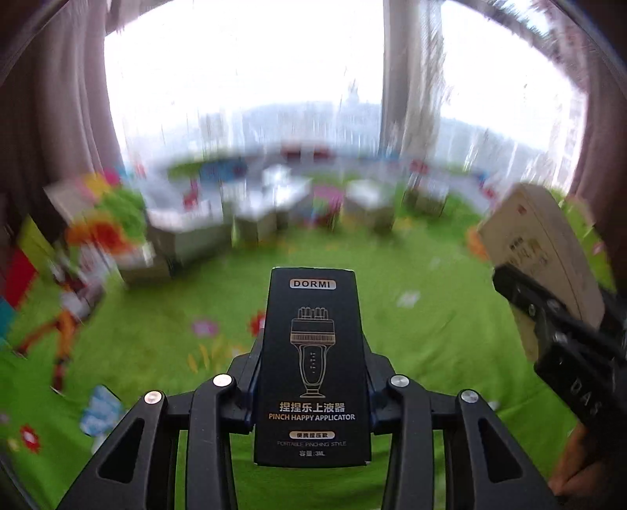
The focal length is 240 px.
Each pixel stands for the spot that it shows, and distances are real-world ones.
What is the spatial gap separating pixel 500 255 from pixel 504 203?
30mm

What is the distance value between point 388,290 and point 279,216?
16.2 centimetres

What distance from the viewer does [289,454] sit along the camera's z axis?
0.205 ft

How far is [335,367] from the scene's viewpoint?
3.31 inches

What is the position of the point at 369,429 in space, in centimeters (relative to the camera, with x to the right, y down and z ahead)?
(2.1, 5.5, 6.9)

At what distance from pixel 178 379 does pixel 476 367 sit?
0.780 ft

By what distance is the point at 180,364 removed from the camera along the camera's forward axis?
0.531 ft

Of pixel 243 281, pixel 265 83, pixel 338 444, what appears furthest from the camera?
pixel 265 83

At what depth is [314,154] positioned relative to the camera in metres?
0.439

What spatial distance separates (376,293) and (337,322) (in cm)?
13.7

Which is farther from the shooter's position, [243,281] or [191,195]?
[191,195]

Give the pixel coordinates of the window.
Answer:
(243, 71)

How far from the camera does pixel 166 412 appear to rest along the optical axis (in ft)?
0.199

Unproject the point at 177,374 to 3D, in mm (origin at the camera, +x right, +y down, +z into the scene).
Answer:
(-102, 80, 155)

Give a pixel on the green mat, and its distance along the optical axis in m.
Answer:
[412, 353], 0.170 m

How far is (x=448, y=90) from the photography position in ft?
1.149

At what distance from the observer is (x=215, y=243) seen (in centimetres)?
26.5

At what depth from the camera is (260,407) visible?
73 mm

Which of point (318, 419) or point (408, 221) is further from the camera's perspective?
point (408, 221)
